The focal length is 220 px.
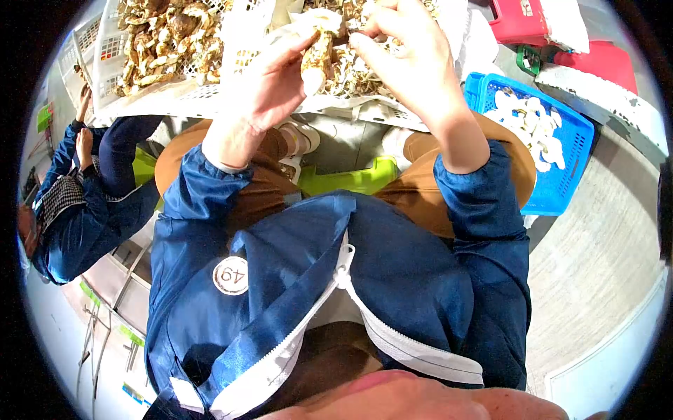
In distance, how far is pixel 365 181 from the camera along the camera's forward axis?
2.270 feet

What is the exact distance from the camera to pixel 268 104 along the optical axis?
19.2cm

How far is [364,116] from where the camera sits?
15.09 inches

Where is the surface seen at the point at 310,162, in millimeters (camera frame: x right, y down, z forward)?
(-146, -185, 802)

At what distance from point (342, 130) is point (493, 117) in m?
0.504

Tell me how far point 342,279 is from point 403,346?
54 mm

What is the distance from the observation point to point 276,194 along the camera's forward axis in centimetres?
39.1

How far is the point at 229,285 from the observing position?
0.127 meters

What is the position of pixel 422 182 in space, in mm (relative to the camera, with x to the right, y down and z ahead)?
(133, -51, 372)

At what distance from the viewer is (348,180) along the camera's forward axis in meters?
0.716

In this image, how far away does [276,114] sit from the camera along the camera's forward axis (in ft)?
0.687

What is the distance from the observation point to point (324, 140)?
0.757 metres

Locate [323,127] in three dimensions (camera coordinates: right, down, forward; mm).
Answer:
(-87, -295, 712)

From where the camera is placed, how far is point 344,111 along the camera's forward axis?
0.378 metres
